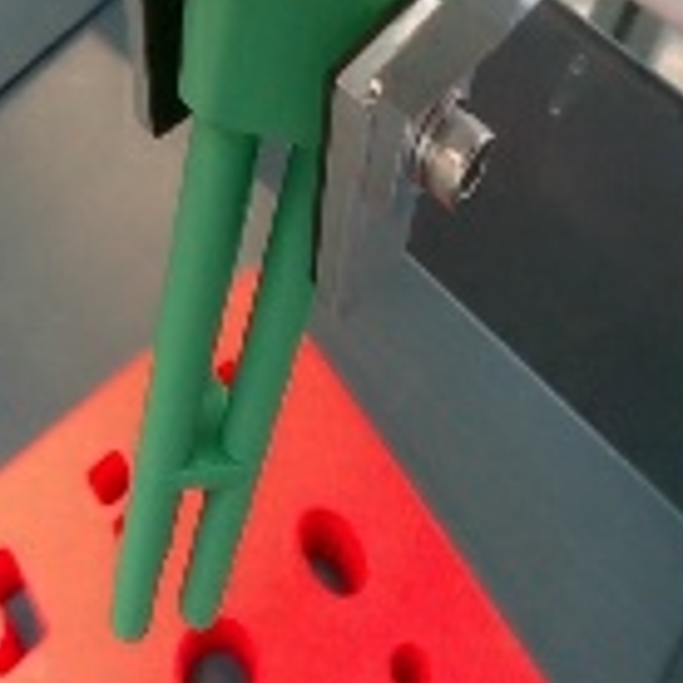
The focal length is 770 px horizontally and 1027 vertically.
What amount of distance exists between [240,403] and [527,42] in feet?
0.96

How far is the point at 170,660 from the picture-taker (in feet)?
1.13

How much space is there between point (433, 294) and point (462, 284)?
0.02 m

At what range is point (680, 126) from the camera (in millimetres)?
390

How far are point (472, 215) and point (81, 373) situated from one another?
24.4 centimetres

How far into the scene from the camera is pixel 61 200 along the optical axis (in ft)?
1.61

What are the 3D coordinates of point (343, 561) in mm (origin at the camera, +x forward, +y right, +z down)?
(406, 0, 86)

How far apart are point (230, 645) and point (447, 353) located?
193 millimetres

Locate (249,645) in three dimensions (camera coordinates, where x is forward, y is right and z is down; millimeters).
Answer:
(361, -43, 107)

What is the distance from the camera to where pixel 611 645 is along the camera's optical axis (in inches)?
17.10

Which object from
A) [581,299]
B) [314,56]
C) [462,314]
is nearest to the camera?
[314,56]

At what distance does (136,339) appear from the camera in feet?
1.51

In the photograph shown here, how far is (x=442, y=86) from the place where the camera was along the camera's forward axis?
112 mm

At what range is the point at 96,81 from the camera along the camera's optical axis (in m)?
0.53

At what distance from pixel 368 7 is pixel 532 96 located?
0.32 meters

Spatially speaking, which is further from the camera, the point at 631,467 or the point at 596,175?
the point at 631,467

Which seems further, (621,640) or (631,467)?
(631,467)

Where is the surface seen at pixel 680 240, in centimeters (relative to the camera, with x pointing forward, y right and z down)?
(41.1, 16.7, -3.8)

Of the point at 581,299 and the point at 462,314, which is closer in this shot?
the point at 581,299

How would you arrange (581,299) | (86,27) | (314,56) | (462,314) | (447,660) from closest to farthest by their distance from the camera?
(314,56) → (447,660) → (581,299) → (462,314) → (86,27)

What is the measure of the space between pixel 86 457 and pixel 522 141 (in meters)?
0.27

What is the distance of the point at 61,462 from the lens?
372mm

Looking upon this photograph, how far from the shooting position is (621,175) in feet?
1.36
